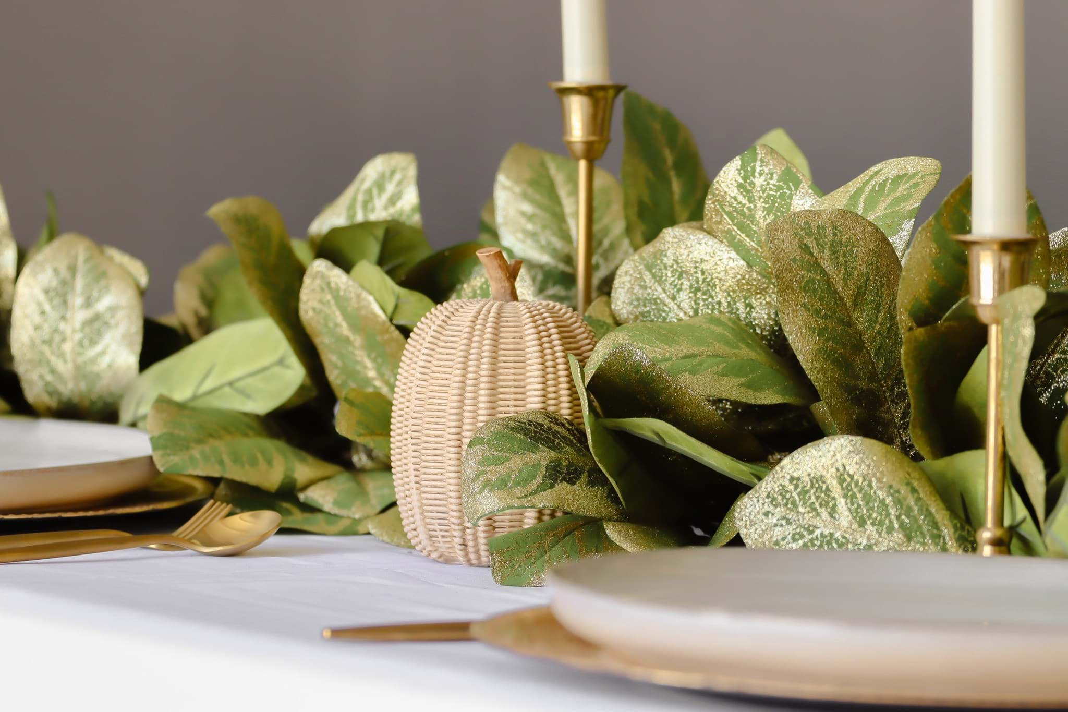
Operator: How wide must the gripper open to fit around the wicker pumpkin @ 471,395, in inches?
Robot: 4.0 in.
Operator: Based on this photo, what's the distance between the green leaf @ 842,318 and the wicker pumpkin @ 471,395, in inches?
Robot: 8.0 in.
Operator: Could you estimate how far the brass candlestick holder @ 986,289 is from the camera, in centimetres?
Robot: 76.8 cm.
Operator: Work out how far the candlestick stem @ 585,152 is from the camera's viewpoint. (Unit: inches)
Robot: 42.5 in.
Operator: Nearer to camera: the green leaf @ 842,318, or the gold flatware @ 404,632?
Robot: The gold flatware.
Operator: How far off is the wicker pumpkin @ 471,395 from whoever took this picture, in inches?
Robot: 36.1 in.
